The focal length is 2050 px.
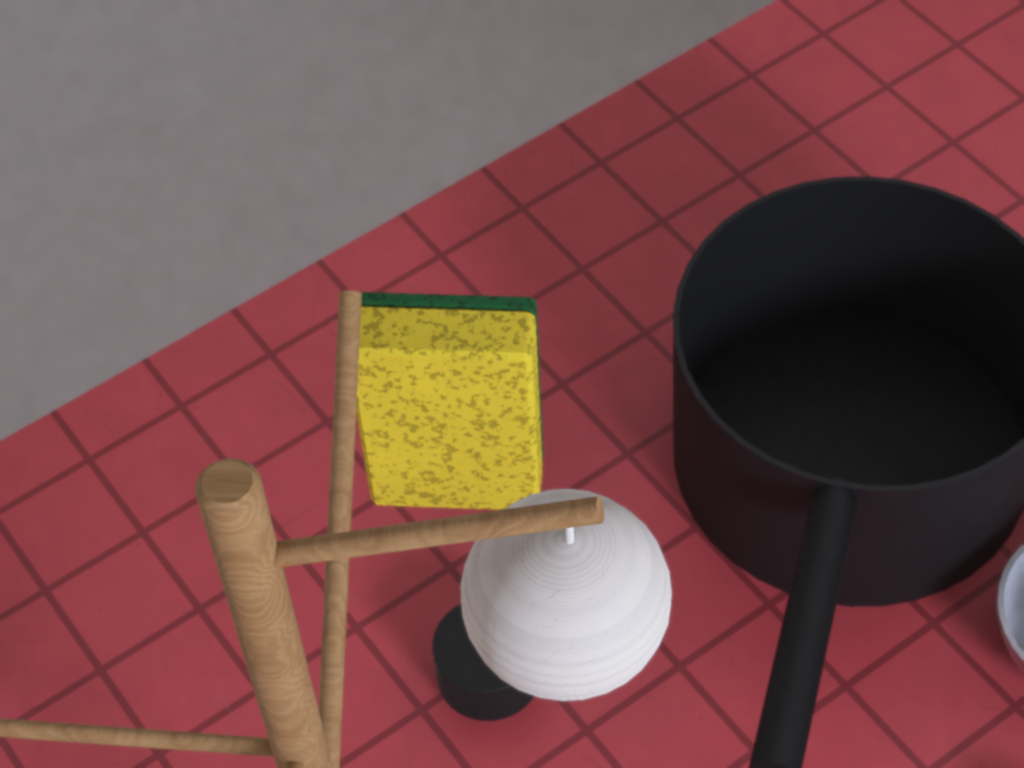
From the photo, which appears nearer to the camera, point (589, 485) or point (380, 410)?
point (380, 410)

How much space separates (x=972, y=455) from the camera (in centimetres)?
111.8

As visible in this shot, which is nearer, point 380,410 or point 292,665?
point 292,665

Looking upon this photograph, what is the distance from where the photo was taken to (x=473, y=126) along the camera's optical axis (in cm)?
247.4

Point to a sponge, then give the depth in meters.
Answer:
(450, 399), 0.757 meters

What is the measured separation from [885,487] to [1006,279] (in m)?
0.17

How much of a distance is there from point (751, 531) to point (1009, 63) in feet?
1.37

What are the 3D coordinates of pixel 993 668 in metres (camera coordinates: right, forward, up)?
(0.245, 1.046, -0.145)

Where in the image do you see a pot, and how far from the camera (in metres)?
(853, 389), 1.147 metres

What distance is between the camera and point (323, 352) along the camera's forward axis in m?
1.18

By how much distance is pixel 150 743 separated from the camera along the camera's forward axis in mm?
636

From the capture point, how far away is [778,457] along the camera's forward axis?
1.12m

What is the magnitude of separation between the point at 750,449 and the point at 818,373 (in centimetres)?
17.6

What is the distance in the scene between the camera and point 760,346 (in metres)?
1.17

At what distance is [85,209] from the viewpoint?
2419mm

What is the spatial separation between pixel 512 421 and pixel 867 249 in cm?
42.6

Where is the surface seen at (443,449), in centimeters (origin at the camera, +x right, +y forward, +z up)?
(-2.6, 78.4, -2.5)

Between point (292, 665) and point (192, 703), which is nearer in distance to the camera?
point (292, 665)

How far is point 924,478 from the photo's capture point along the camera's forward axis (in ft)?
3.64
